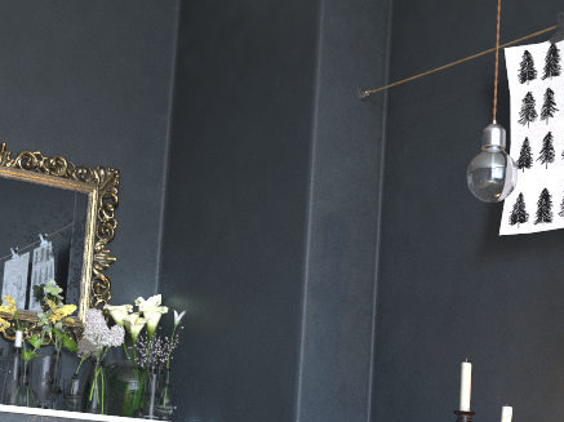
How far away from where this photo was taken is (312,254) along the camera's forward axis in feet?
12.8

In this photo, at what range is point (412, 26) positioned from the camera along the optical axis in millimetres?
4151

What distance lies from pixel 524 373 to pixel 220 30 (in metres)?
2.05

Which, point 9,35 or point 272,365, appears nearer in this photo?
point 272,365

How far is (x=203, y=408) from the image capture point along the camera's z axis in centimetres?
430

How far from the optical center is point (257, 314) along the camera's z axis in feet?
13.4

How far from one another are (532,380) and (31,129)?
2296 millimetres

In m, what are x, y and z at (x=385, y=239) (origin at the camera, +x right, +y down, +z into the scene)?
(0.36, 0.10, 4.05)

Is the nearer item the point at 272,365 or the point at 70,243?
the point at 272,365

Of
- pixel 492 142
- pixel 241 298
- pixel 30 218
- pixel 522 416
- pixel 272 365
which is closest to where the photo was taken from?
pixel 492 142

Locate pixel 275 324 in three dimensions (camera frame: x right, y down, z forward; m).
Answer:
(-0.02, 0.39, 3.98)

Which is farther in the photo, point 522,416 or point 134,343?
point 134,343

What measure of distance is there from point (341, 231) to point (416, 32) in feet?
2.43

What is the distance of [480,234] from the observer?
3645 mm

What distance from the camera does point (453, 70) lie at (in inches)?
154

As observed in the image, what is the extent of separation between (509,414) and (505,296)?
0.58 metres

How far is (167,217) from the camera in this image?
15.9 feet

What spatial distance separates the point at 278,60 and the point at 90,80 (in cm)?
93

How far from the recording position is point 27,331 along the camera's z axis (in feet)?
14.5

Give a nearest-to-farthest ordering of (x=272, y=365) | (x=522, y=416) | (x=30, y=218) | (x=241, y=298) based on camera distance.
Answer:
(x=522, y=416), (x=272, y=365), (x=241, y=298), (x=30, y=218)

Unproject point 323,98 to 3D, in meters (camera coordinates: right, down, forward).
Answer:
(0.14, -0.38, 4.05)

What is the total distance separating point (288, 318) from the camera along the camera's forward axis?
392 centimetres

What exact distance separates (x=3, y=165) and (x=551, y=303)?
223 cm
